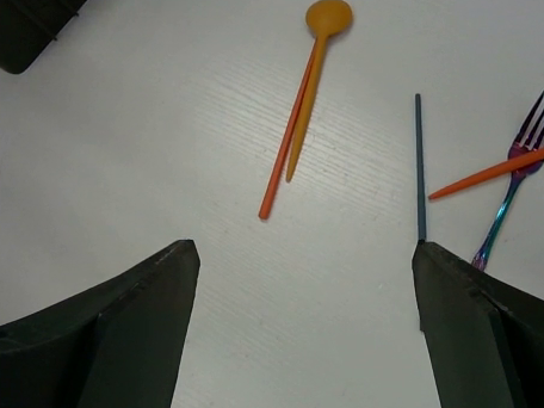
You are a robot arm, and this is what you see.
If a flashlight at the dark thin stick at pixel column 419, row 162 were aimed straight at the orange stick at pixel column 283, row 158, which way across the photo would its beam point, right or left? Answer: left
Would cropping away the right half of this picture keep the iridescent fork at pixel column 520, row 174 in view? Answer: no
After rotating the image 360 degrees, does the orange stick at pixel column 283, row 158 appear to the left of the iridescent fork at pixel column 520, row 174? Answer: yes
